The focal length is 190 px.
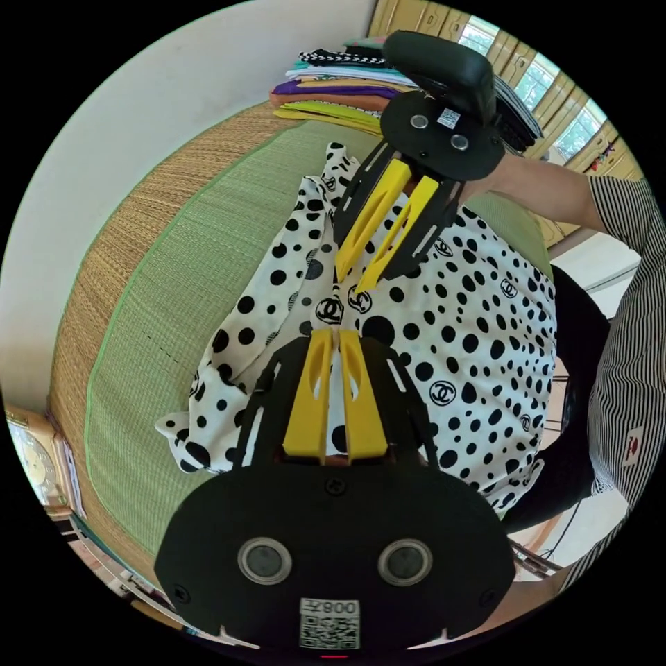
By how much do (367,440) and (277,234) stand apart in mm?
220

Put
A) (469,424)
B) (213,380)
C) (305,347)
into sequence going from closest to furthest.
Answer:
(305,347), (213,380), (469,424)

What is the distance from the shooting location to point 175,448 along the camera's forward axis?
0.412 ft

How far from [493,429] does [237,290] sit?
359 millimetres

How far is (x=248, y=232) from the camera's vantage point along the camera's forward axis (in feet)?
0.663

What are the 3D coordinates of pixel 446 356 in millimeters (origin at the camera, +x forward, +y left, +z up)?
(198, -124, -19)

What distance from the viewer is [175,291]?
0.586ft

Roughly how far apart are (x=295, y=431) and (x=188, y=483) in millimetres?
214

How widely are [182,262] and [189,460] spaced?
0.724ft

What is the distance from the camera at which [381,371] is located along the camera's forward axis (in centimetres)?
9.1

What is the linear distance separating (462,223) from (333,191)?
20.0 centimetres

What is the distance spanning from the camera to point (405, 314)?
0.200 metres

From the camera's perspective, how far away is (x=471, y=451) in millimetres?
185

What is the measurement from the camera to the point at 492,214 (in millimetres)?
261

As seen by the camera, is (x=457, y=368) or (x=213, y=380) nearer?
(x=213, y=380)

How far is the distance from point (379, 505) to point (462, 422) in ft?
0.686

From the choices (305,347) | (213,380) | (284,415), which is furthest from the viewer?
(213,380)

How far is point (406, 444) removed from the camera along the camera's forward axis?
6.2 centimetres

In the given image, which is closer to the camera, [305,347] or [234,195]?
[305,347]

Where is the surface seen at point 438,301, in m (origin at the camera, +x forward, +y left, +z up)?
(0.208, -0.122, 0.045)

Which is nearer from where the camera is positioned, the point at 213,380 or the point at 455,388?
the point at 213,380

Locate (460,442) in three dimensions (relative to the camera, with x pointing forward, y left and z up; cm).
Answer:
(18.6, -15.0, -12.3)

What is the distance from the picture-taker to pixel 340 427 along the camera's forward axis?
17.8 centimetres
